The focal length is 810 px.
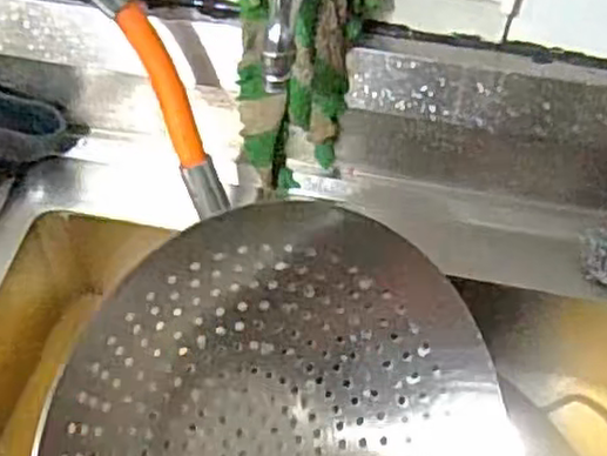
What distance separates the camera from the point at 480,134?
611 millimetres

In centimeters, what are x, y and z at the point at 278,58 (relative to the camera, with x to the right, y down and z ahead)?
(-1.5, -10.4, 49.3)

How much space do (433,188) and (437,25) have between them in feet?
0.435

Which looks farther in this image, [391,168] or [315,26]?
[391,168]

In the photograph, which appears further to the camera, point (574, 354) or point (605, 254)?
point (574, 354)

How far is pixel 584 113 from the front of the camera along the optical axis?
0.589 m

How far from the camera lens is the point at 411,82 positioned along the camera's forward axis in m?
0.607

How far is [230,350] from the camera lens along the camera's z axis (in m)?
0.512

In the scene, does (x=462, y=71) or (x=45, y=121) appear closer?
(x=462, y=71)

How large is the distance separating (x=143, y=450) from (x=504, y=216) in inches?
13.35

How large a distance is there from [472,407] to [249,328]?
0.159 meters

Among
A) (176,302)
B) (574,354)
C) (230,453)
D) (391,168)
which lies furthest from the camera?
(574,354)

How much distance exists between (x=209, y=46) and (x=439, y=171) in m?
0.206

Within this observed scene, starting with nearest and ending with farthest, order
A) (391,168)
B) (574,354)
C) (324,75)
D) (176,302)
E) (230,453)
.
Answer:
(176,302), (230,453), (324,75), (391,168), (574,354)

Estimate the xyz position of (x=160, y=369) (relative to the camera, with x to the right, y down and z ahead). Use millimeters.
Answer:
(-84, 83, 477)

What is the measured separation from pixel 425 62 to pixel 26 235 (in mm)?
342

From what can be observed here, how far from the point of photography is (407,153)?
63.9 cm

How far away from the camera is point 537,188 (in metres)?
0.629

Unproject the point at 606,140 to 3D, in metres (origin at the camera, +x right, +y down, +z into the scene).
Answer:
(0.223, -0.064, 0.593)

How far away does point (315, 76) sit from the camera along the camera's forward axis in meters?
0.583

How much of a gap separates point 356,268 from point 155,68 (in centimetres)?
19.4

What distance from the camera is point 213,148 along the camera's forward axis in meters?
0.722

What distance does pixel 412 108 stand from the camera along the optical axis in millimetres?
612
